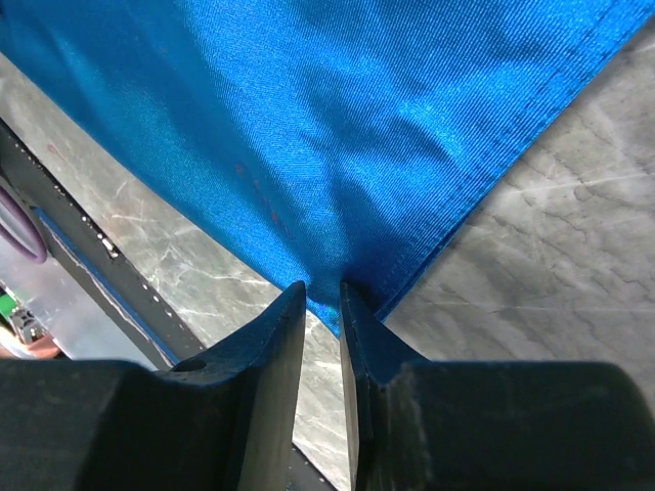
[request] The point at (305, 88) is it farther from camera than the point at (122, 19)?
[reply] Nope.
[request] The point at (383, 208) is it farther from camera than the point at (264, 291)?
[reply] Nope.
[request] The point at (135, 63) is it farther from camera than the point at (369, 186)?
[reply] Yep.
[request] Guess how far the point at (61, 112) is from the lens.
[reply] 20.7 cm.
